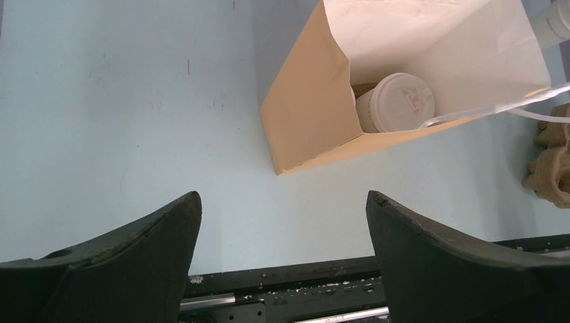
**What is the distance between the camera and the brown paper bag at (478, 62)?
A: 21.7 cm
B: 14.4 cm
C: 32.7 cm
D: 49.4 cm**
C

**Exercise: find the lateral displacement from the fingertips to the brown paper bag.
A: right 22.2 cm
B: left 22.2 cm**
A

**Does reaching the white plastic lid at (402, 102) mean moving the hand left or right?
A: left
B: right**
B

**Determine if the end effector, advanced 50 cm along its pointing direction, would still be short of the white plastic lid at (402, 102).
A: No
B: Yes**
A

